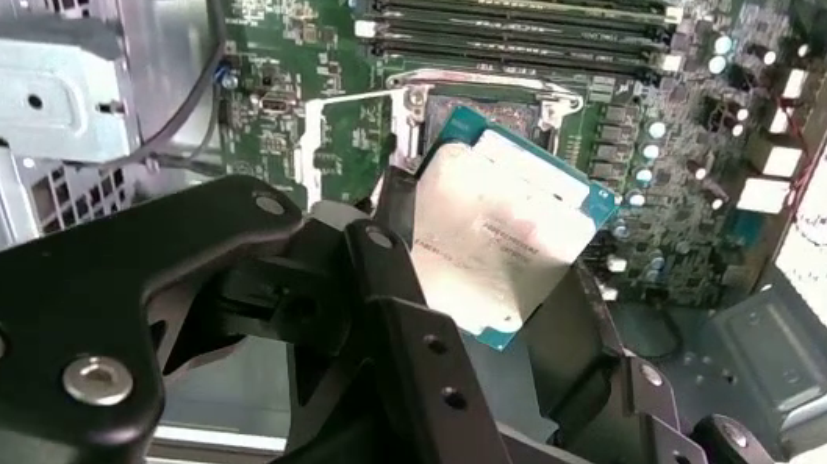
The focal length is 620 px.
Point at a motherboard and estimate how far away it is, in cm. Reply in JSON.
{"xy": [621, 42], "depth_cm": 30.6}
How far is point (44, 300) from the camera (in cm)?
7.1
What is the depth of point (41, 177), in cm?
29.0
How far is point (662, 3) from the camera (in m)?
0.295
